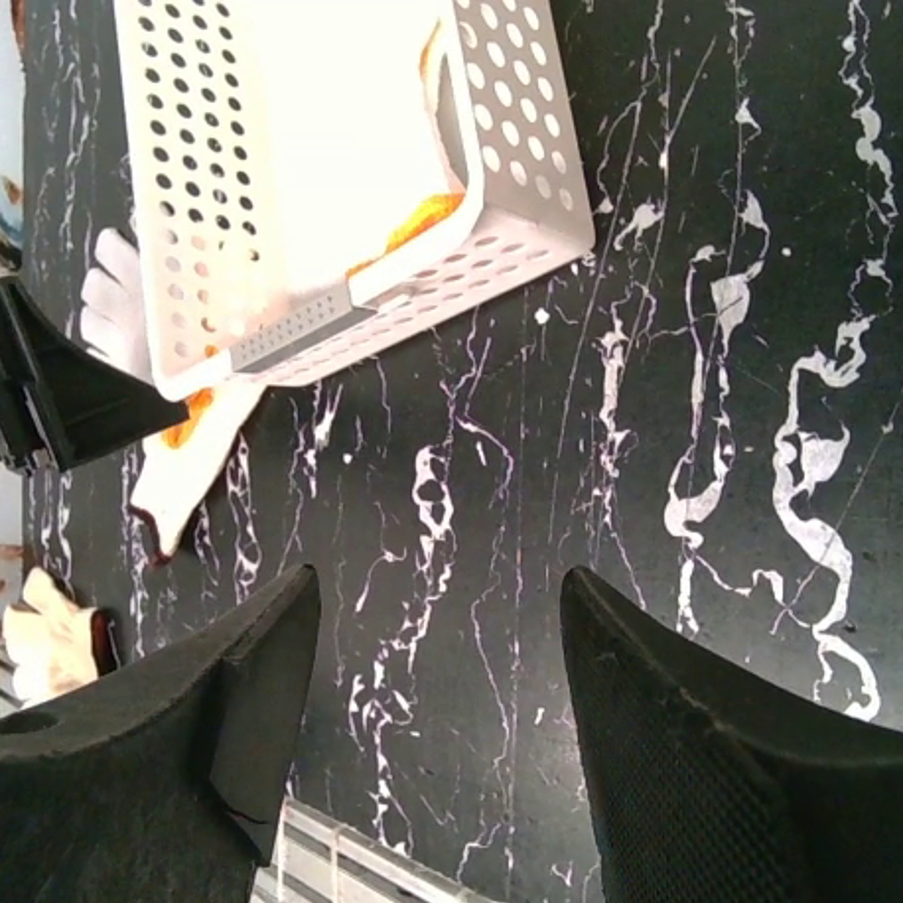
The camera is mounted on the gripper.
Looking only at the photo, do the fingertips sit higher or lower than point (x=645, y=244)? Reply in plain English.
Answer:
The fingertips are lower in the photo.
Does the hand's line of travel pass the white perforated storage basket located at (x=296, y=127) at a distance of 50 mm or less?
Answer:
nope
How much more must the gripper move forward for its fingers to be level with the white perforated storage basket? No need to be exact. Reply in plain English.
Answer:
About 338 mm.
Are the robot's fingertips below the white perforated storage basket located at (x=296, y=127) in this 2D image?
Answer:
Yep.
